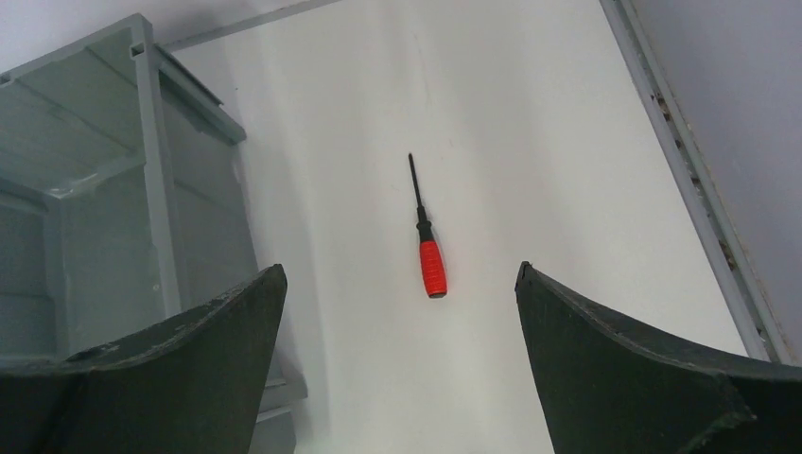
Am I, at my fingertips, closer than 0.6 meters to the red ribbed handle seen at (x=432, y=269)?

Yes.

